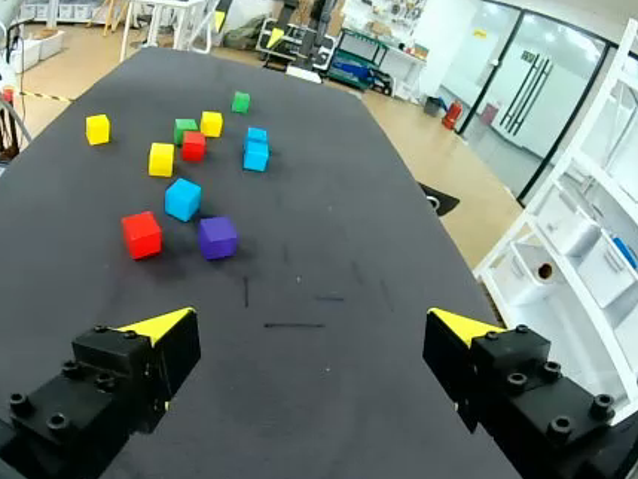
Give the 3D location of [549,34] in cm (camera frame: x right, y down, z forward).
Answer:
(290.1, -244.0, 248.6)

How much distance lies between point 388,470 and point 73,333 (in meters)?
0.277

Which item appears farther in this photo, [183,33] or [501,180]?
[501,180]

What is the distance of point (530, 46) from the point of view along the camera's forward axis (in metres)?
2.817

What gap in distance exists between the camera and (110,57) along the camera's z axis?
88.13 inches

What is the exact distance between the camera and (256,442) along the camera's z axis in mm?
196

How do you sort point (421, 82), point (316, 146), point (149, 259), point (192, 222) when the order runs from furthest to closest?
point (421, 82)
point (316, 146)
point (192, 222)
point (149, 259)

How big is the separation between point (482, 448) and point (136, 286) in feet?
1.203

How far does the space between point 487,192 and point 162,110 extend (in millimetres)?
3120

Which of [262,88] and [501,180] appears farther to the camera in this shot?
[501,180]

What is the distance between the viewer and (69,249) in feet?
0.777

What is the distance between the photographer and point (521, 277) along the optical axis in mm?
1338

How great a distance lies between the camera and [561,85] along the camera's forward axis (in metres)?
2.484

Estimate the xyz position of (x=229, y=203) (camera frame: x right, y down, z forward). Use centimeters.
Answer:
(-10.8, -4.3, 37.0)

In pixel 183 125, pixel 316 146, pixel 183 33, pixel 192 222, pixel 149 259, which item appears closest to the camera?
pixel 149 259

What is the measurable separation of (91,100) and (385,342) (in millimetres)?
595

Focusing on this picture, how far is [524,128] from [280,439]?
410.2 cm

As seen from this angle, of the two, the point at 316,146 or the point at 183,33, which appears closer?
the point at 316,146

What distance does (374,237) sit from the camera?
417 mm

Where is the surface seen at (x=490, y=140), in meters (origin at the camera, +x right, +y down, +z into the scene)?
(2.301, -1.273, 3.623)

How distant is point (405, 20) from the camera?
354.5 centimetres

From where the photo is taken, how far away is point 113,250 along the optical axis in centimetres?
26.1

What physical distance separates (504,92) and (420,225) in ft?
13.554
